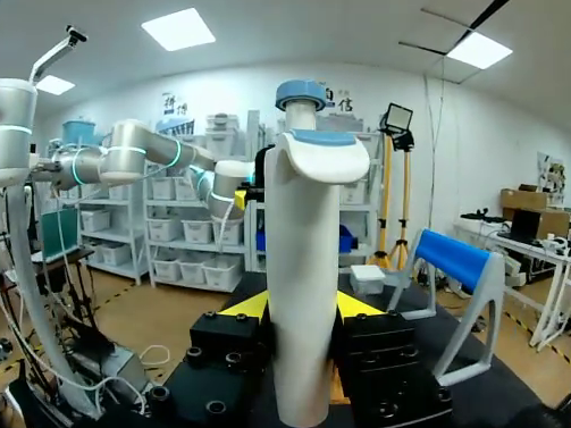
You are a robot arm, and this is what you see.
Q: Report the depth value at point (446, 217). [feet]
A: 8
Q: Estimate the camera's range to point (423, 202). [feet]
A: 8
Q: How far off is point (338, 49) from whoever took this picture in feet?
A: 7
